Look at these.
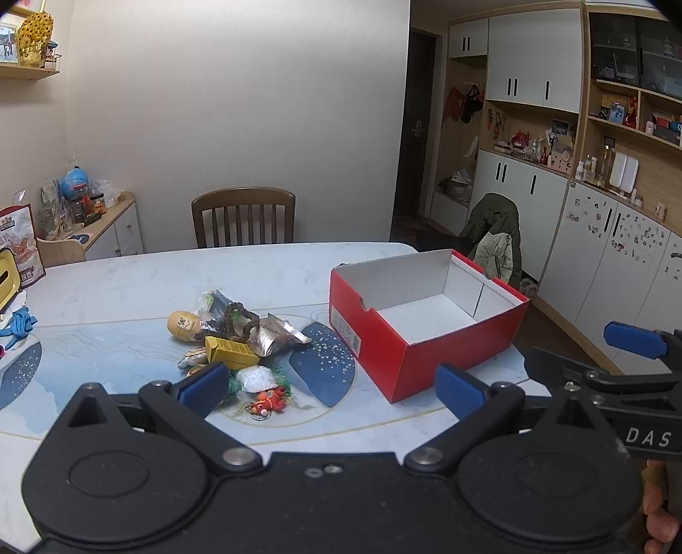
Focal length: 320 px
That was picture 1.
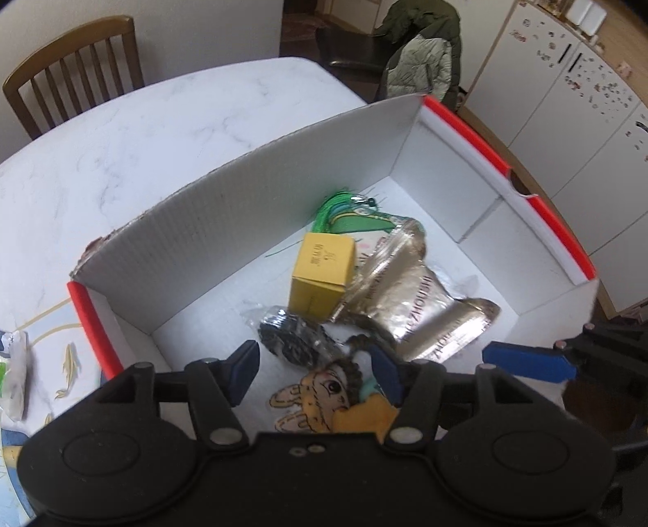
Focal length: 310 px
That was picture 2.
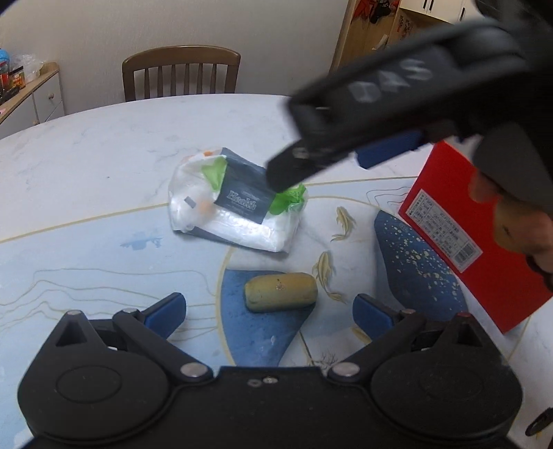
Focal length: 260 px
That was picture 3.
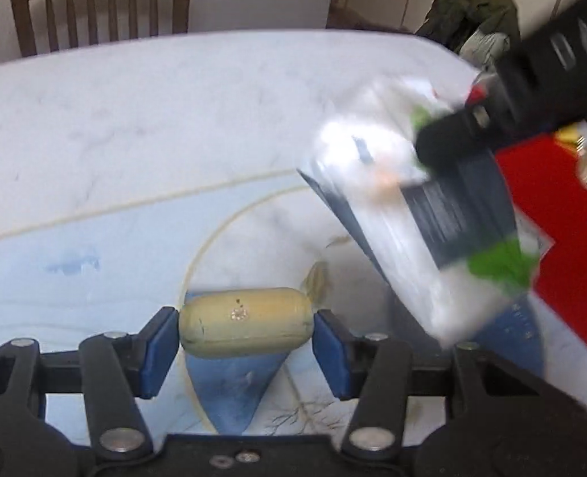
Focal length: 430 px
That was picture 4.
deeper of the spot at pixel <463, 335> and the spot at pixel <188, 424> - the spot at pixel <188, 424>
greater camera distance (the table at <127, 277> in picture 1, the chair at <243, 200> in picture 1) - the chair
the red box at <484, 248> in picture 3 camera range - 197mm
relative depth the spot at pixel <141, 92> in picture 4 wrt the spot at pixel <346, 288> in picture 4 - 122mm
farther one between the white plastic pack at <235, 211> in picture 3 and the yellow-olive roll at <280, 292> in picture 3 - the white plastic pack
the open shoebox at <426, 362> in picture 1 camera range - 399mm
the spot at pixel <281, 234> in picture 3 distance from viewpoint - 201mm
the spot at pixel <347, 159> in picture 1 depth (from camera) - 1433mm
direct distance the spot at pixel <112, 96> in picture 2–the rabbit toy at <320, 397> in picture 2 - 1068mm
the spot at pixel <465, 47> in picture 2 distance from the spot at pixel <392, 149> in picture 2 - 1841mm
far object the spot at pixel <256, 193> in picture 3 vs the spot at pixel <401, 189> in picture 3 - the spot at pixel <401, 189> in picture 3
